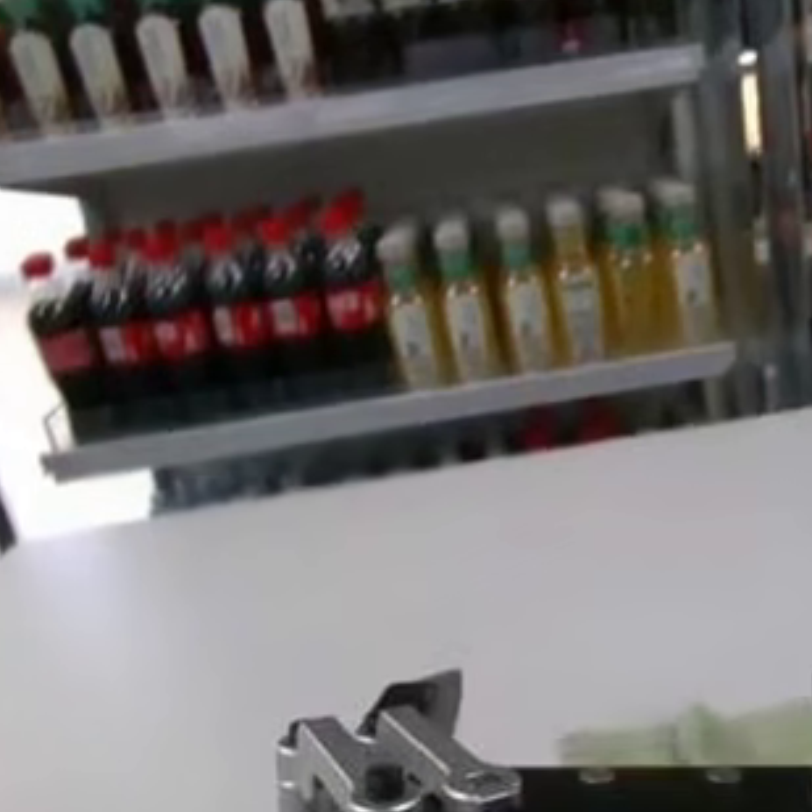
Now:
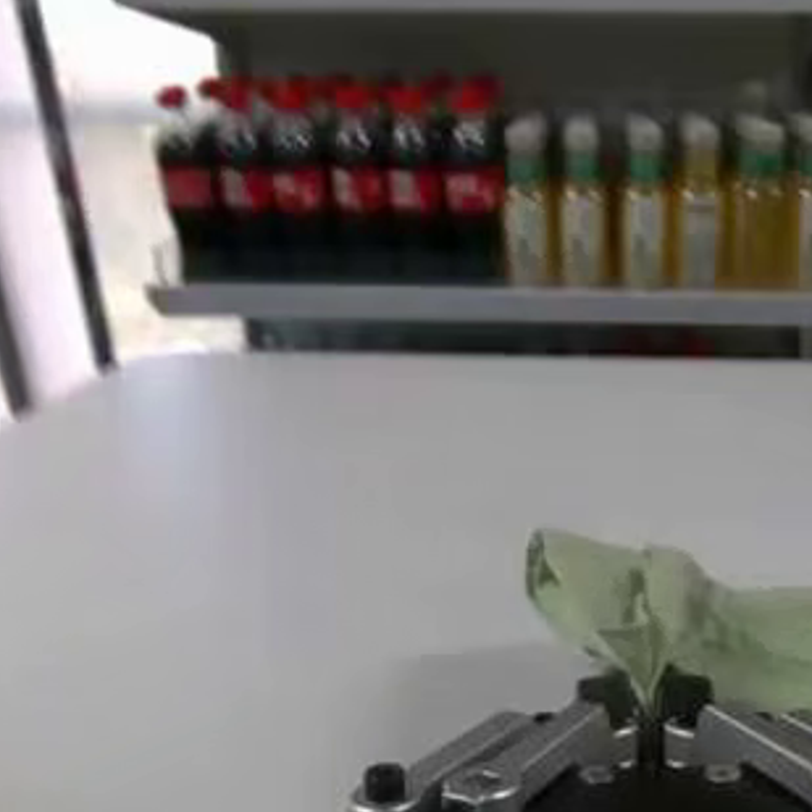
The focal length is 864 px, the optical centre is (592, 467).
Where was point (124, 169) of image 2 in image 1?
[1, 343]
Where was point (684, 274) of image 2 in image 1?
[575, 349]
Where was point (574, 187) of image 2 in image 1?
[453, 286]
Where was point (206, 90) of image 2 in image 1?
[72, 252]
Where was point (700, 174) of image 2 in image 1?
[571, 253]
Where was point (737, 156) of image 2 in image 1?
[604, 229]
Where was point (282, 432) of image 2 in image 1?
[173, 596]
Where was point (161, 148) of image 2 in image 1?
[31, 316]
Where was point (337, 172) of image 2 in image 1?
[217, 311]
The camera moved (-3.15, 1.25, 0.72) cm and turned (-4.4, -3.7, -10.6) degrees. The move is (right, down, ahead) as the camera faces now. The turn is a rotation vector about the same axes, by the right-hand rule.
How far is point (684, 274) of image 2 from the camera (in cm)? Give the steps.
In image 1: (575, 349)
Lens distortion: small
Without the rotation = (575, 349) rotated by (4.4, 3.7, 10.6) degrees = (659, 285)
Parallax in x = 659 - 684 = -25 px
Pixels from centre = 659 - 592 = 67 px
Depth = (focal length * move right - pixels from centre * move ahead) / parallax = (864 * (-3.15) - 67 * 0.72) / (-25) = (-2721.6 - 48.24) / (-25) = -2769.84 / (-25) = 110.8 cm
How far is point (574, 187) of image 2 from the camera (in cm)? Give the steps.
In image 1: (453, 286)
Lens distortion: small
Without the rotation = (453, 286) rotated by (4.4, 3.7, 10.6) degrees = (549, 200)
Parallax in x = 549 - 574 = -25 px
Pixels from centre = 549 - 592 = -43 px
Depth = (focal length * move right - pixels from centre * move ahead) / parallax = (864 * (-3.15) - (-43) * 0.72) / (-25) = (-2721.6 - (-30.96)) / (-25) = -2690.64 / (-25) = 107.6 cm
